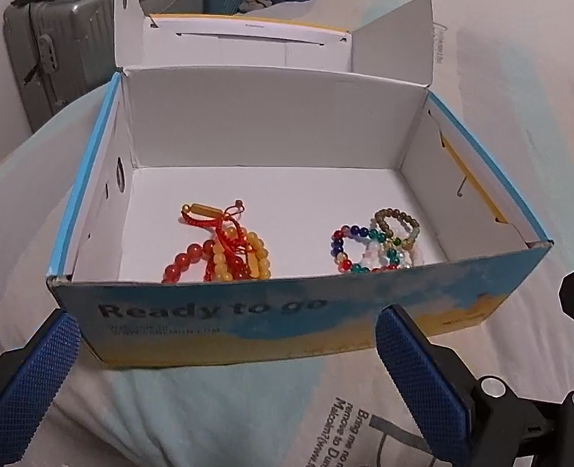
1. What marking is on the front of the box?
The front of the box has the words "Ready to go" printed on it.
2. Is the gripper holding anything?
No, the gripper's jaws are open and it isn't holding anything.
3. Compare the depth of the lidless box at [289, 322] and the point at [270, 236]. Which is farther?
the point at [270, 236]
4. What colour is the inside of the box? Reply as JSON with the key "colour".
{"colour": "white"}
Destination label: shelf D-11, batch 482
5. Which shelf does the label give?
Shelf D-11
